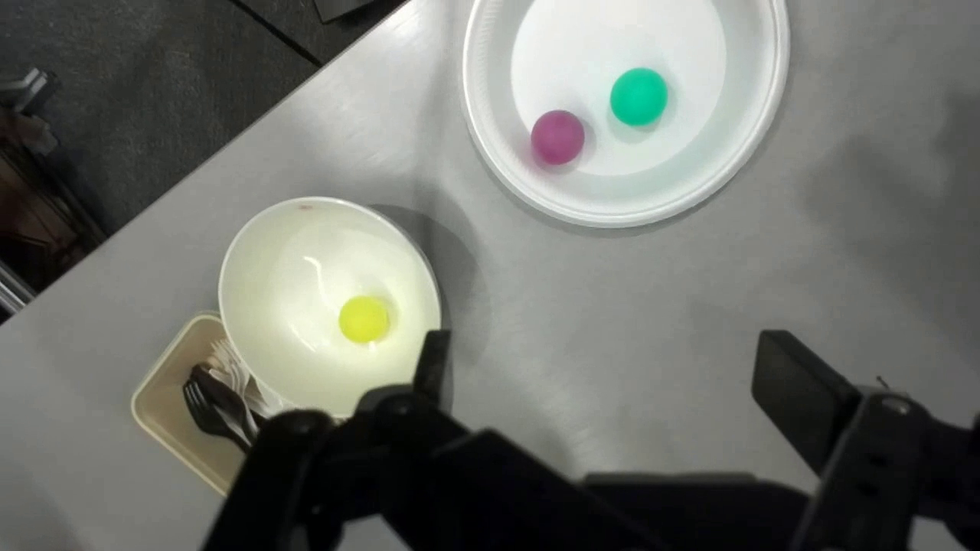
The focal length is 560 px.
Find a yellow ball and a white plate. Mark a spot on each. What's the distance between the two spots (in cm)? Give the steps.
Yellow ball: pixel (364, 321), depth ≈ 46.4 cm
White plate: pixel (612, 210), depth ≈ 43.0 cm
Gap in the image plane ≈ 21.7 cm
Depth gap = 46.4 - 43.0 = 3.4 cm
Distance = √(gap in the image plane² + depth gap²) = √(21.7² + 3.4²) = 22.0 cm
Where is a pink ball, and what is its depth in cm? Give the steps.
Pixel: (558, 138)
Opposite edges: (558, 110), (558, 165)
Apparent size = 165 - 110 = 55 px
Physical size ≈ 3.9 cm
Depth = focal length · physical size / apparent size = 560 · 3.9 / 55 = 39.7 cm
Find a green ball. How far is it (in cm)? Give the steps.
Pixel: (639, 97)
Opposite edges: (613, 84), (664, 109)
Apparent size = √((664 - 613)² + (109 - 84)²) = 57 px
Physical size ≈ 4.0 cm
Depth = focal length · physical size / apparent size = 560 · 4.0 / 57 = 39.3 cm
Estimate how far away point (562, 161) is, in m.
0.42
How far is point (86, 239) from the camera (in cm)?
136.2
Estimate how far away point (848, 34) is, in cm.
38.7
